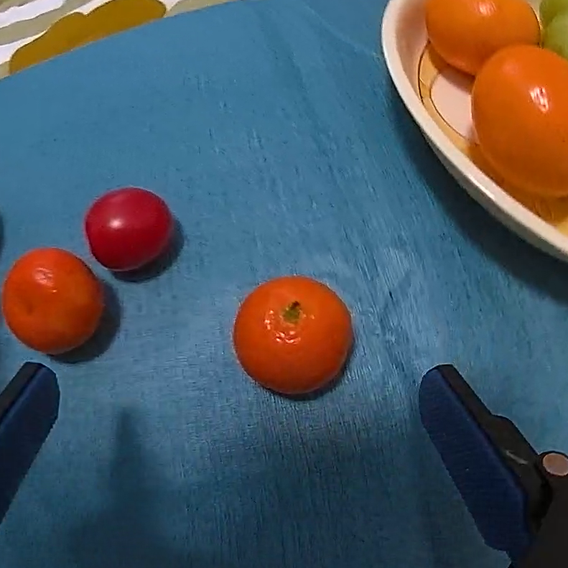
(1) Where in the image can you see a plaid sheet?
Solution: not in frame
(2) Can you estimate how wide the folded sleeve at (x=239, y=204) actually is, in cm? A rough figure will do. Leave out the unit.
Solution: no folded sleeve in this image
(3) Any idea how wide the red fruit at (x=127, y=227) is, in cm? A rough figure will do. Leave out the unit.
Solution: 3
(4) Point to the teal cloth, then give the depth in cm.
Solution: (x=306, y=127), 19 cm
